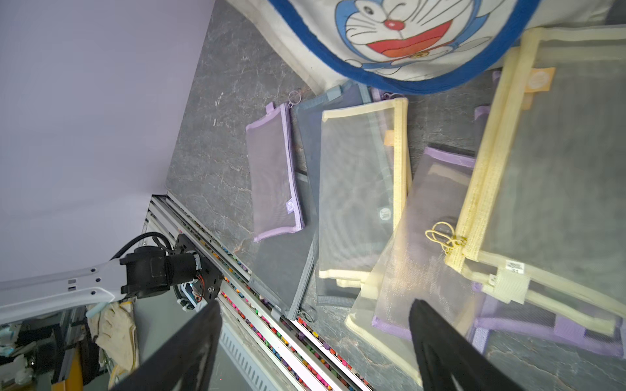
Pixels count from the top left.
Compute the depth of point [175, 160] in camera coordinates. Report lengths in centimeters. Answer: around 63.3 cm
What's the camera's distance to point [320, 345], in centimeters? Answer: around 35.8 cm
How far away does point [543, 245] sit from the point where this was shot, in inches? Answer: around 7.6 in
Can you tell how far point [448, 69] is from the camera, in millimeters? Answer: around 251 mm
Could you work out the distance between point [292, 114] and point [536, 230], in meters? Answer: around 0.365 m
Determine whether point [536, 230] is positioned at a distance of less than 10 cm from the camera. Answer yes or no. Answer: no
